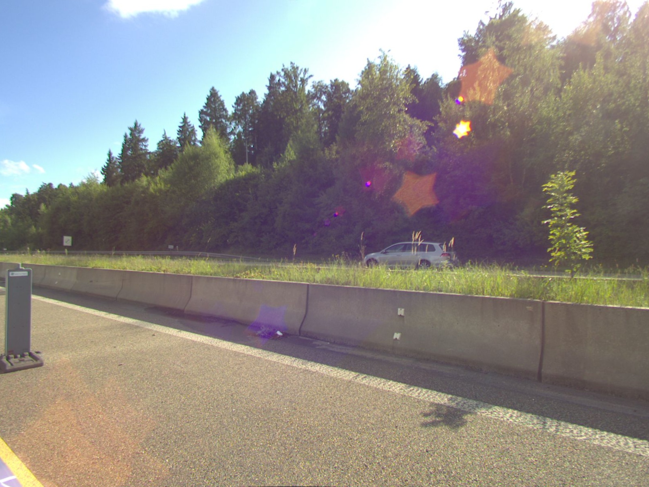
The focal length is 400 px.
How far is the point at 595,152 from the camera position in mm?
21846

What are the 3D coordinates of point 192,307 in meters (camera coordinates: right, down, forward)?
(-2.91, 1.36, 8.74)

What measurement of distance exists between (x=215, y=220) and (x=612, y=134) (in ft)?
123

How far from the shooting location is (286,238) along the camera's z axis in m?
38.2

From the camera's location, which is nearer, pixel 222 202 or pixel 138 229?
pixel 222 202

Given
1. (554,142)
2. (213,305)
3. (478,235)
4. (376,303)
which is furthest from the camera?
(478,235)

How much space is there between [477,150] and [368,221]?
935 centimetres

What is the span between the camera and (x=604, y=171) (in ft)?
76.7

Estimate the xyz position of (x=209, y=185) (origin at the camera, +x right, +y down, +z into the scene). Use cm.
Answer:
(-1303, -635, 4485)

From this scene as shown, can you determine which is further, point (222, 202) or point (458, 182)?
point (222, 202)

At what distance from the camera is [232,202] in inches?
1703

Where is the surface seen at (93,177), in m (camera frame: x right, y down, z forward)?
(-38.66, -10.66, 65.04)

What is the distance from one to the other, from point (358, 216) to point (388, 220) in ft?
11.2

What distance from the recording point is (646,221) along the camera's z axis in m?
21.7

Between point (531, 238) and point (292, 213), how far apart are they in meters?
18.8

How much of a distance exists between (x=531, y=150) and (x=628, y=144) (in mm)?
4307

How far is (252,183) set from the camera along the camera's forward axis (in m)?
43.7

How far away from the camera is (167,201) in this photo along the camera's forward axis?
45.2 metres

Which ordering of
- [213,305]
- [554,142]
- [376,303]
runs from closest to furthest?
[376,303] < [213,305] < [554,142]

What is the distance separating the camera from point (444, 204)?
90.1ft

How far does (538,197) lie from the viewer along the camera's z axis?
24.5 m

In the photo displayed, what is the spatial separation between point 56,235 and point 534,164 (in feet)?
258

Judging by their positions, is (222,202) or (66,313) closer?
(66,313)
